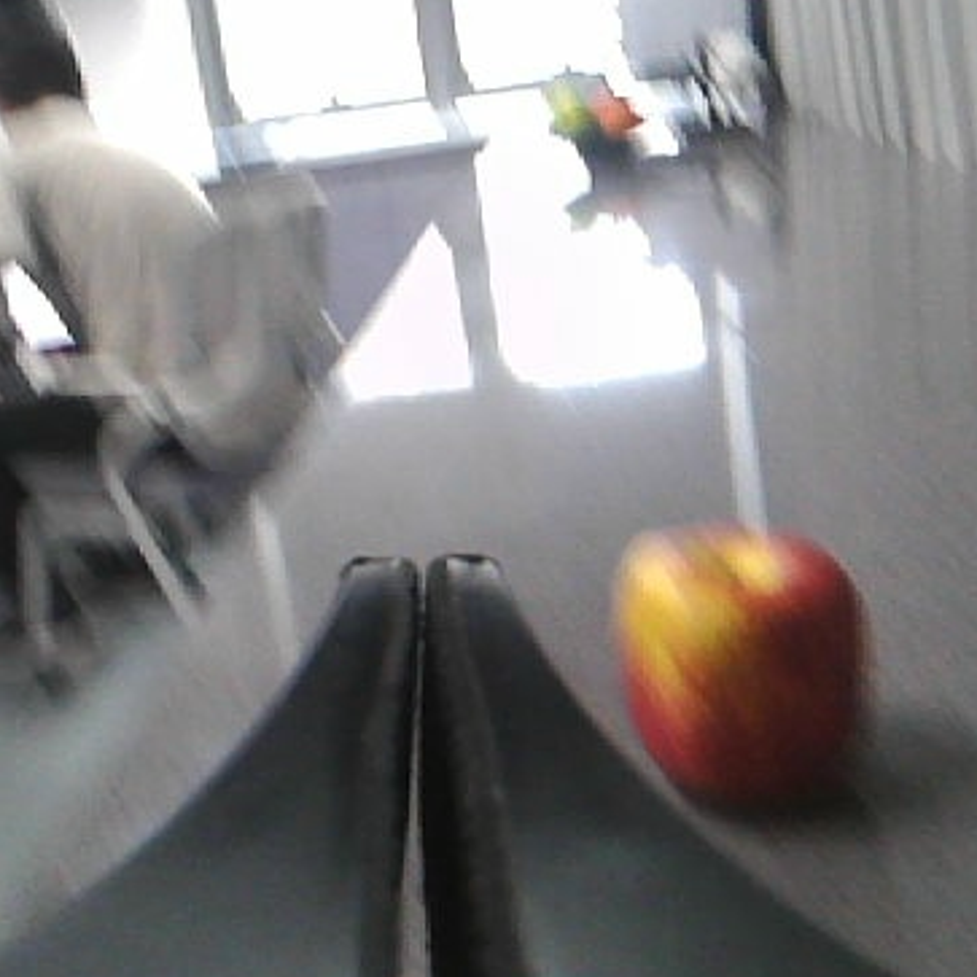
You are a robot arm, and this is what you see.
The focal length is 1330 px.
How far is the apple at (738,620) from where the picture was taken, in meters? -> 0.363 m.
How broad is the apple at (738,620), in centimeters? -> 6.8 cm.
